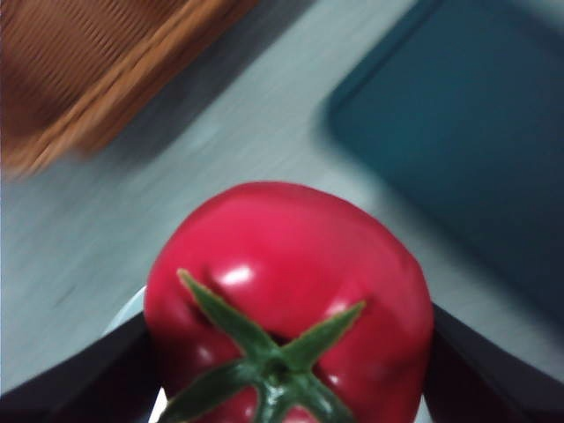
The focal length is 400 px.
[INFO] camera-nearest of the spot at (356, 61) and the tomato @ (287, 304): the tomato @ (287, 304)
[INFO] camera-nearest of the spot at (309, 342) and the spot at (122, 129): the spot at (309, 342)
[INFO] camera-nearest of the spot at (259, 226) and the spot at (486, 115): the spot at (259, 226)
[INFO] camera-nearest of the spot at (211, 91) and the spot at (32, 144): the spot at (32, 144)
